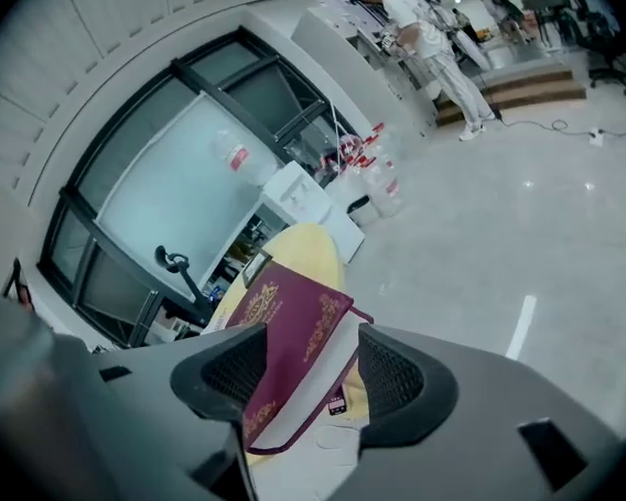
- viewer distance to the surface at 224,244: 1.5 meters
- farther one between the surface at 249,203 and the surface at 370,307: the surface at 249,203
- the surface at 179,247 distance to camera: 1.3 meters
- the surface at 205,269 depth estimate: 1.4 meters
